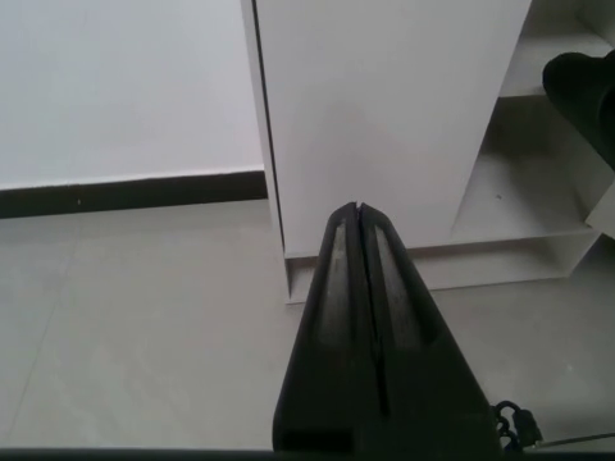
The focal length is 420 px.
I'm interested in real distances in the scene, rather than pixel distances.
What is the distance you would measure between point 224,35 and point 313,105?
230mm

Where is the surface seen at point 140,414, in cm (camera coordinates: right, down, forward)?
(-20.0, 22.1, 50.3)

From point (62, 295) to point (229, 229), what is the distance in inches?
9.88

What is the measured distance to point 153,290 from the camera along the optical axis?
602 millimetres

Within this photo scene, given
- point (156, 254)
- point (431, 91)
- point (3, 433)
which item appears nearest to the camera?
point (431, 91)

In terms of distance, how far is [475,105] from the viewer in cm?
36.4

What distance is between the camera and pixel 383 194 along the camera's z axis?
439mm

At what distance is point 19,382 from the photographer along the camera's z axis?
0.530 metres

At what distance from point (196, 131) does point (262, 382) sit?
13.94 inches

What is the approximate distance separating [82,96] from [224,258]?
284 millimetres

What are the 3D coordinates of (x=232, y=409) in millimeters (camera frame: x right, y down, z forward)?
(-91, 217, 506)

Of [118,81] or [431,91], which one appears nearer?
[431,91]

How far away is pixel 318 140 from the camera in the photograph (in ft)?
1.244

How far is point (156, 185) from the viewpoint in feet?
2.122

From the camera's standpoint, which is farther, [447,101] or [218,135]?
[218,135]

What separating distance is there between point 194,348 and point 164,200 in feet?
0.807

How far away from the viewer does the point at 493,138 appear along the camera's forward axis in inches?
23.33

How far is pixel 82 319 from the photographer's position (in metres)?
0.577

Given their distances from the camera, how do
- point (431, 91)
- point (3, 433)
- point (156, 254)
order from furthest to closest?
point (156, 254)
point (3, 433)
point (431, 91)

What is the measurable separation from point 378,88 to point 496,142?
0.318m

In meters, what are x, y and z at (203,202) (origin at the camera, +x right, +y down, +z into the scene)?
(-0.168, -0.045, 0.683)

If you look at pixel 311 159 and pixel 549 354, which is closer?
pixel 311 159

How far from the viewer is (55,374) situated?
53.4cm
